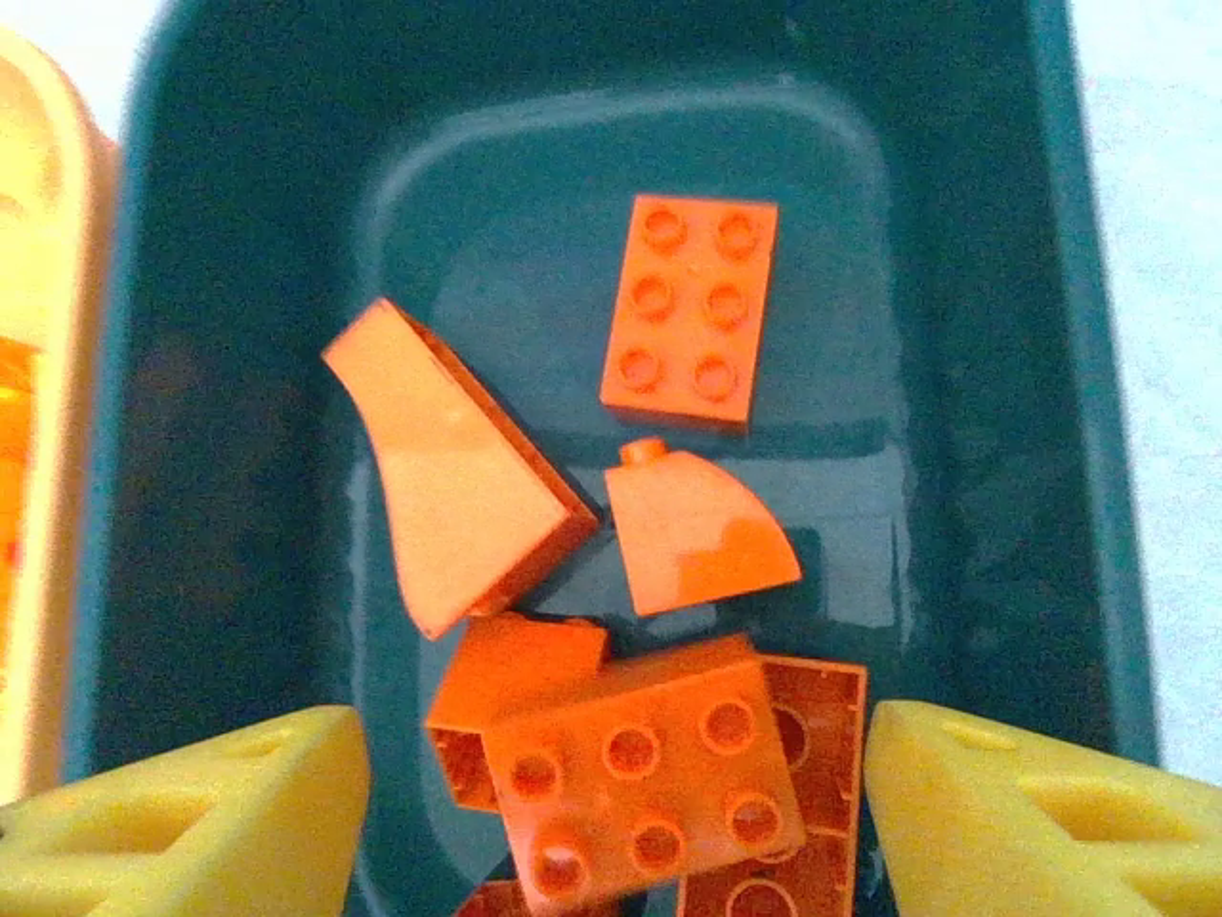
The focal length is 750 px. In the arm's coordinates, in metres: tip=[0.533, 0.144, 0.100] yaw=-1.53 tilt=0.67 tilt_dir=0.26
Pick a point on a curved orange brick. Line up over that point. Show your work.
Curved orange brick: at (701, 539)
Going straight down, the gripper lands at: (648, 709)
Offset right in the image ≈ 0.009 m
Offset up in the image ≈ 0.030 m
Image right, in the arm's axes = (cos(yaw), sin(yaw)) = (cos(-1.53), sin(-1.53)) = (0.041, -0.999)
Image up, in the arm's axes = (-sin(yaw), cos(yaw)) = (0.999, 0.041)
Move = offset right × image right + offset up × image up = 0.009 × (0.041, -0.999) + 0.030 × (0.999, 0.041) = (0.030, -0.008) m
Target = tip + move = (0.533, 0.144) + (0.030, -0.008) = (0.563, 0.136) m
Length of the move = √(0.030² + (-0.008)²) = 0.031 m
Lined up before moving (within 0.02 m)? 0.031 ≥ 0.02, so no
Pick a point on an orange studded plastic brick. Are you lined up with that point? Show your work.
Orange studded plastic brick: at (697, 256)
Going straight down, the gripper lands at: (648, 709)
Offset right in the image ≈ 0.010 m
Offset up in the image ≈ 0.092 m
Image right, in the arm's axes = (cos(yaw), sin(yaw)) = (cos(-1.53), sin(-1.53)) = (0.041, -0.999)
Image up, in the arm's axes = (-sin(yaw), cos(yaw)) = (0.999, 0.041)
Move = offset right × image right + offset up × image up = 0.010 × (0.041, -0.999) + 0.092 × (0.999, 0.041) = (0.092, -0.006) m
Target = tip + move = (0.533, 0.144) + (0.092, -0.006) = (0.625, 0.138) m
Length of the move = √(0.092² + (-0.006)²) = 0.092 m
Lined up (within 0.02 m)? 0.092 ≥ 0.02, so no
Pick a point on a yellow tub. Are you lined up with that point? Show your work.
Yellow tub: at (58, 163)
Going straight down, the gripper lands at: (648, 709)
Offset right in the image ≈ -0.112 m
Offset up in the image ≈ 0.103 m
Image right, in the arm's axes = (cos(yaw), sin(yaw)) = (cos(-1.53), sin(-1.53)) = (0.041, -0.999)
Image up, in the arm's axes = (-sin(yaw), cos(yaw)) = (0.999, 0.041)
Move = offset right × image right + offset up × image up = -0.112 × (0.041, -0.999) + 0.103 × (0.999, 0.041) = (0.098, 0.116) m
Target = tip + move = (0.533, 0.144) + (0.098, 0.116) = (0.631, 0.260) m
Length of the move = √(0.098² + 0.116²) = 0.152 m
Lined up (within 0.02 m)? 0.152 ≥ 0.02, so no
